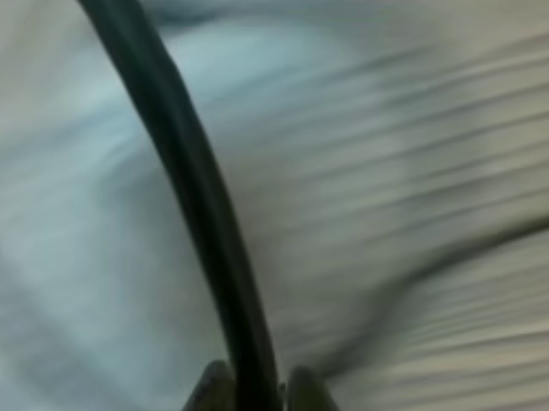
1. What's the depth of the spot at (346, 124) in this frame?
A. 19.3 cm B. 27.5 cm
B.
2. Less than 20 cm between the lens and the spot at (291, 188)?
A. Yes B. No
B.
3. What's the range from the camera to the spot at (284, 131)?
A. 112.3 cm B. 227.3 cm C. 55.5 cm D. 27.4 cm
D.
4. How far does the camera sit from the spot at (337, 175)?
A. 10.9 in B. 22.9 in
A.
